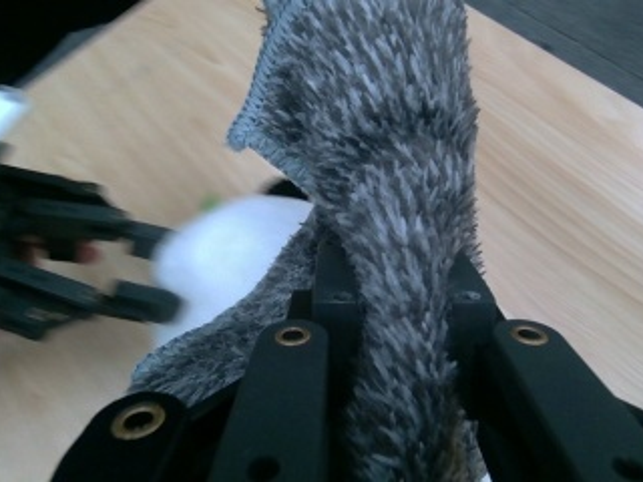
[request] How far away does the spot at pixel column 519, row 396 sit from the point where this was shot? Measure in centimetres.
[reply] 5.9 cm.
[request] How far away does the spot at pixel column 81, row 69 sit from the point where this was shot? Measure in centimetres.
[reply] 43.4 cm.
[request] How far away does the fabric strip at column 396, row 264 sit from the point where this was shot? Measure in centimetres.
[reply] 7.7 cm.
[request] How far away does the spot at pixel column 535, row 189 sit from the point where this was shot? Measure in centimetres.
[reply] 31.3 cm.
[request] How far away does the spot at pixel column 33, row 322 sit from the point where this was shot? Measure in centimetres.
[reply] 21.2 cm.
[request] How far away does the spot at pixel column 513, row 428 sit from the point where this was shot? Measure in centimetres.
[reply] 6.1 cm.
